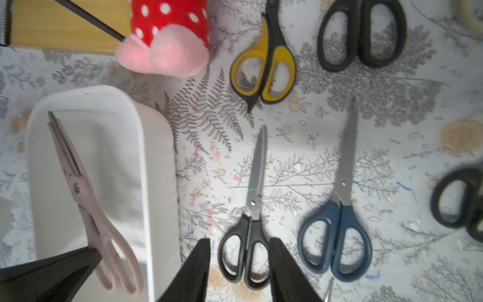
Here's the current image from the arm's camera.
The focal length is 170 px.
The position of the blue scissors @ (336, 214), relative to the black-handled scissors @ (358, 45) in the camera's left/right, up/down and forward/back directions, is 16 millimeters to the left, 152 millimeters down and 8 millimeters forward.
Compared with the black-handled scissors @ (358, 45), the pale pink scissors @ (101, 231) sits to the left in the photo.
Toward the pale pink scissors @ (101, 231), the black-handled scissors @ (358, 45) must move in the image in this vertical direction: down.
